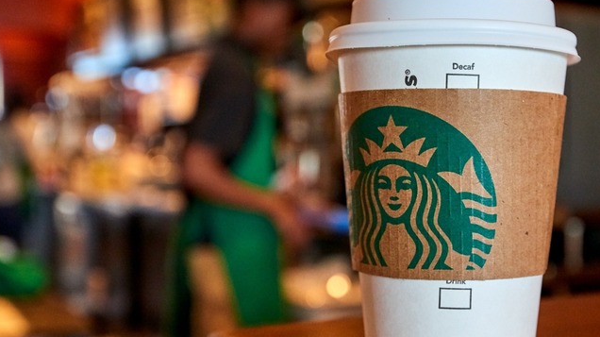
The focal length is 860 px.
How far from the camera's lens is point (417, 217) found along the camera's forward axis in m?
0.69

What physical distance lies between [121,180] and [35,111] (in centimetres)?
387

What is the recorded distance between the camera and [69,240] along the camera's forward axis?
7241mm

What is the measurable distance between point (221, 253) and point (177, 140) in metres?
4.01

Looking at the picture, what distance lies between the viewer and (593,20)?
2842mm

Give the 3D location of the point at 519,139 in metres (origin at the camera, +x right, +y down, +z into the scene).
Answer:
(0.18, -0.02, 0.69)

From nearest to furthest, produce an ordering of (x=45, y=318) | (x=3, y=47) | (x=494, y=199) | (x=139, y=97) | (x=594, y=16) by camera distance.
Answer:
(x=494, y=199)
(x=45, y=318)
(x=594, y=16)
(x=3, y=47)
(x=139, y=97)

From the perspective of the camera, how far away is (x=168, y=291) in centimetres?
298

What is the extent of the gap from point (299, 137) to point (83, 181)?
323 cm

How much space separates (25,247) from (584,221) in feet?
19.3

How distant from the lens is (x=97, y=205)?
23.1ft

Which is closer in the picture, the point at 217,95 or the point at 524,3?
the point at 524,3

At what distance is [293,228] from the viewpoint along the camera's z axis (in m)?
2.74

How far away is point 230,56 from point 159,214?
11.3ft

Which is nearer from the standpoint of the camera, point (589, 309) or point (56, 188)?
point (589, 309)

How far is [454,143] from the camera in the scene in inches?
26.6

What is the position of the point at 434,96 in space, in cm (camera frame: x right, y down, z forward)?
(11, -6, 68)

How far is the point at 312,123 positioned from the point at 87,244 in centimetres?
274

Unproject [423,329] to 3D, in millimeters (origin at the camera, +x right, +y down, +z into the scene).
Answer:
(100, 131, 697)

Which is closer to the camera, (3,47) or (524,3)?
(524,3)

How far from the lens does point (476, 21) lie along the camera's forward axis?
68 cm

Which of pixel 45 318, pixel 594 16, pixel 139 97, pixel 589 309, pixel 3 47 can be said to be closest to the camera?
pixel 589 309

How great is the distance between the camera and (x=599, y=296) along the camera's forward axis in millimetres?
1097
